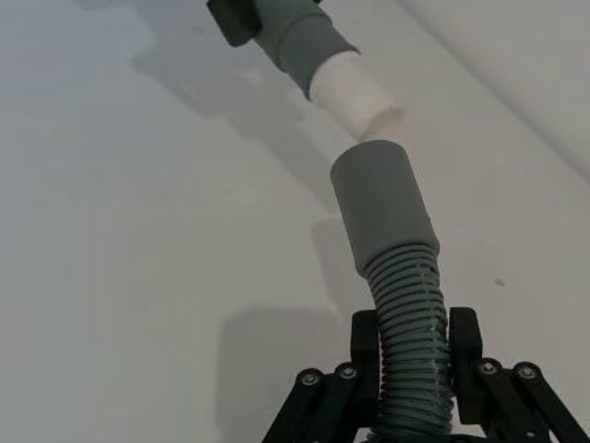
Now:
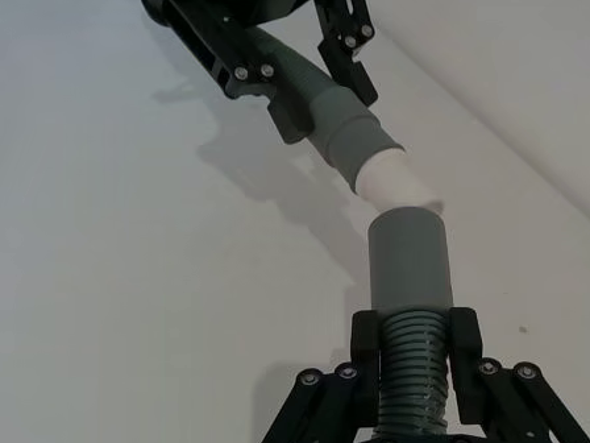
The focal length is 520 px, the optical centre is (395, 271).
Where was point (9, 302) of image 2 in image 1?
out of view
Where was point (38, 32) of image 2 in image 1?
out of view
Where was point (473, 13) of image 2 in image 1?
out of view
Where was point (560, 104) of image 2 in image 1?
[550, 39]
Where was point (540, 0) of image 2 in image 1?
out of view
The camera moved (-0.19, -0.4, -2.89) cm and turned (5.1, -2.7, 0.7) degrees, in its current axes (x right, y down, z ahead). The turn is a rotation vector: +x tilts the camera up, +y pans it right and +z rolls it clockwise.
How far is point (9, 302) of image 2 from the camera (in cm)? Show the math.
In image 1: out of view, so can't triangulate
Estimated depth ≈ 23.0 cm
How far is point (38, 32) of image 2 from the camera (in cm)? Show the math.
In image 1: out of view, so can't triangulate
Estimated depth ≈ 37.0 cm
